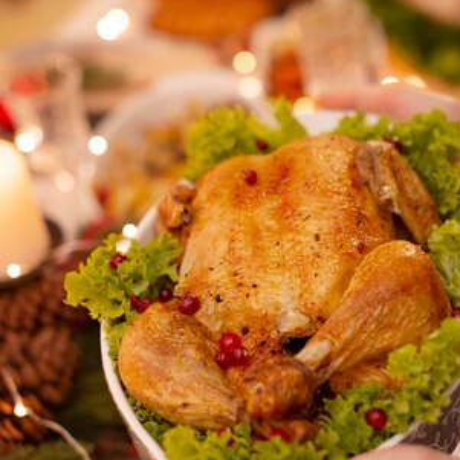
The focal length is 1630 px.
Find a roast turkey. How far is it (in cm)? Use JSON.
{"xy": [286, 285], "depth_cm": 100.3}
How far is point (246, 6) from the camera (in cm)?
186.5
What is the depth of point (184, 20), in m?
1.840
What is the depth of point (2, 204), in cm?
124.0
